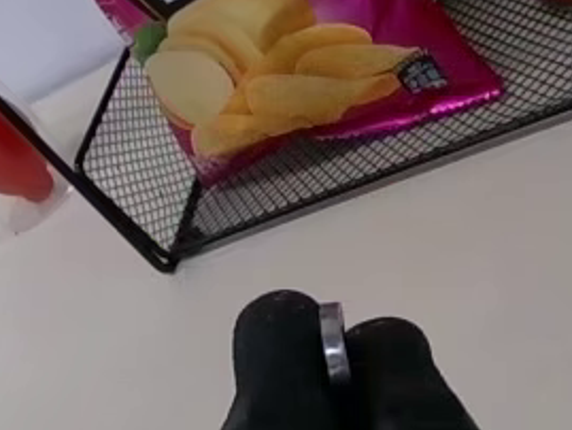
Checking the point at (81, 39) against the point at (439, 235), the one with less depth is the point at (439, 235).
The estimated depth of the point at (562, 169) from the camera is 28.0 cm.
The point at (152, 226) and the point at (551, 196) sit about 20.3 cm from each other.
Checking the point at (152, 226) against the point at (339, 120), the one with less depth is the point at (339, 120).
From where the picture was taken, the point at (551, 196) is about 27.4 cm away.
Looking through the camera, the point at (211, 271) is about 35.5 cm away.
The distance of the point at (439, 235) from the point at (81, 39) is about 40.2 cm.
The distance from the point at (339, 120) to the point at (562, 169) is 9.3 cm.
